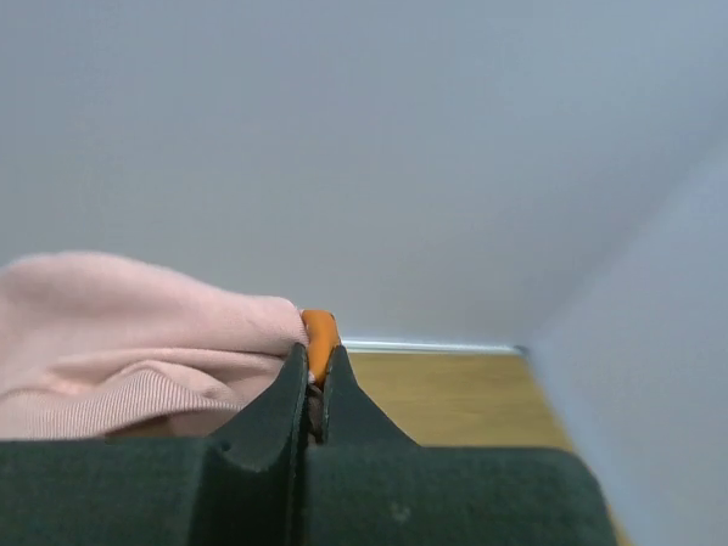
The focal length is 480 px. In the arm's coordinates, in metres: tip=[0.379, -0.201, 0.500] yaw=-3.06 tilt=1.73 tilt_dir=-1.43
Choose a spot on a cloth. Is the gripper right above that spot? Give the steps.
Cloth: at (85, 344)
Where the gripper would land: (321, 356)
Gap right in the picture ≈ -0.072 m
Gap up in the picture ≈ 0.008 m
Picture right, in the arm's axes = (cos(yaw), sin(yaw)) = (cos(-3.06), sin(-3.06)) = (-0.997, -0.082)
Picture up, in the arm's axes = (-sin(yaw), cos(yaw)) = (0.082, -0.997)
Move = gap right * picture right + gap up * picture up = -0.072 * (-0.997, -0.082) + 0.008 * (0.082, -0.997) = (0.072, -0.002) m
Target = tip + move = (0.379, -0.201) + (0.072, -0.002) = (0.451, -0.203) m
Length of the move = sqrt(0.072^2 + (-0.002)^2) = 0.072 m
Lined up (within 0.02 m)? 0.072 >= 0.02, so no
